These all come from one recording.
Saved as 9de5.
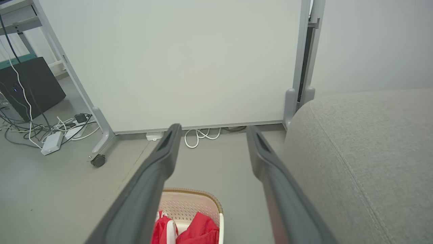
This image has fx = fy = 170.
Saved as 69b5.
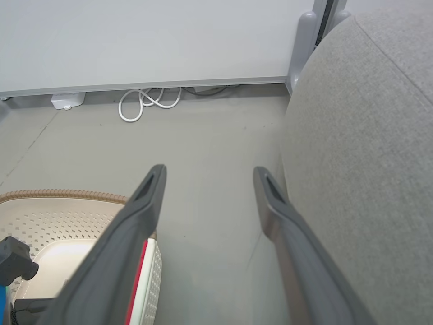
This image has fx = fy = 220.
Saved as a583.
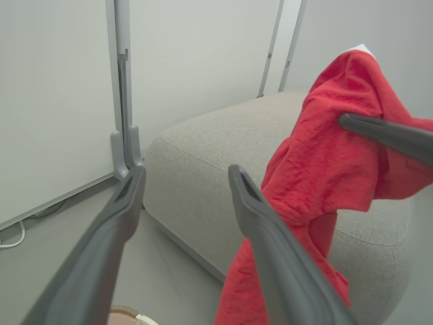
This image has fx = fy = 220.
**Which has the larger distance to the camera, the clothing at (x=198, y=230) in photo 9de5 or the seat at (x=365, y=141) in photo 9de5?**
I'd go with the clothing.

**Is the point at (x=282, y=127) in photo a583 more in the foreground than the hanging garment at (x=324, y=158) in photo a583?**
no

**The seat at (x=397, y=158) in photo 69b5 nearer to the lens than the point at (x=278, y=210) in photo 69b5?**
no

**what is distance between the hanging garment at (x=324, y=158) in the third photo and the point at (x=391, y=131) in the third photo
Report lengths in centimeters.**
I'd say 4.5 cm.

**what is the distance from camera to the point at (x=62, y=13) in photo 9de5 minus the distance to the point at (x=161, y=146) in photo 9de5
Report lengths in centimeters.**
51.1 cm farther.

